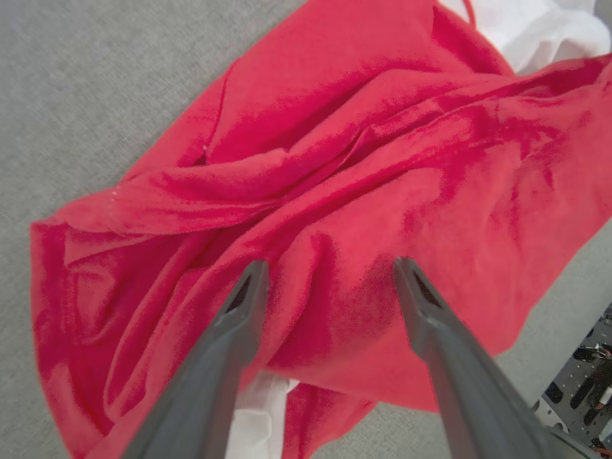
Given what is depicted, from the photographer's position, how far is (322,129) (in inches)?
4.84

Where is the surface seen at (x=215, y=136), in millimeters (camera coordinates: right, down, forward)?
(-37, -38, 130)

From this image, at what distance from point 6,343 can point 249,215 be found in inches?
5.02

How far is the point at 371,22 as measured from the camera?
12.7 cm

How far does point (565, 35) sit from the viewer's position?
0.138 metres

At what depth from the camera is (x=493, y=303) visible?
119 mm

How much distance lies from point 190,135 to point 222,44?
61 millimetres

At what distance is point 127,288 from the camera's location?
144 mm

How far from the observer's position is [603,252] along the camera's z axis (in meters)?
0.205

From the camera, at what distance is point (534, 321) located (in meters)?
0.195

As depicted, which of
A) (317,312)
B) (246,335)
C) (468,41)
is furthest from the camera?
(468,41)

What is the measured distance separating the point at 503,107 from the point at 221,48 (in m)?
0.137

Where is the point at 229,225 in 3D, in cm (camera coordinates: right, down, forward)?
(-3.2, -0.2, 13.6)

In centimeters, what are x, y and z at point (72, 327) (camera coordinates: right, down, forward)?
(-10.2, 4.3, 14.4)

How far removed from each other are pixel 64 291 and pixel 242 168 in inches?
3.89

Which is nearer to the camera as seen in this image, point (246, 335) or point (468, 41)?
point (246, 335)

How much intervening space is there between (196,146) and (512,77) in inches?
5.77

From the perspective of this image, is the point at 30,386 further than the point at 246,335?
Yes

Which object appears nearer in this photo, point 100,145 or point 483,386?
point 483,386

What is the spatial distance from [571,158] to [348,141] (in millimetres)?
102

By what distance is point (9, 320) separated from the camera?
14.7 cm

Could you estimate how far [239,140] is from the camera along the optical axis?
0.132m

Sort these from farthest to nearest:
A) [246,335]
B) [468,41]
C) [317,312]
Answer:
[468,41], [317,312], [246,335]
